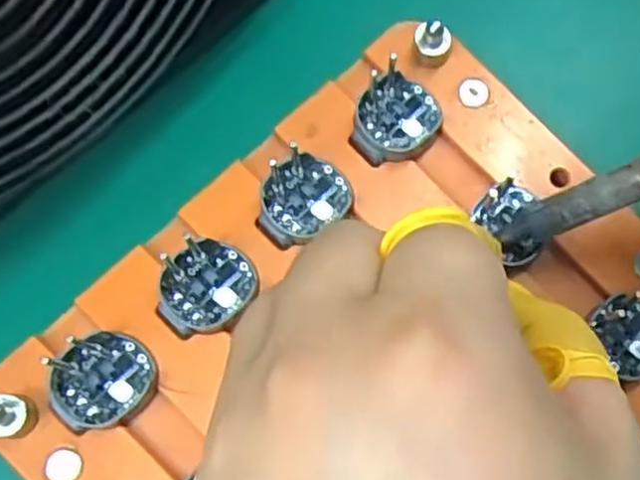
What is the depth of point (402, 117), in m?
0.227
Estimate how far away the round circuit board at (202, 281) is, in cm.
21.6
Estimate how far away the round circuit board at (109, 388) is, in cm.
21.0
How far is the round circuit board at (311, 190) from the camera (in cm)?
22.3
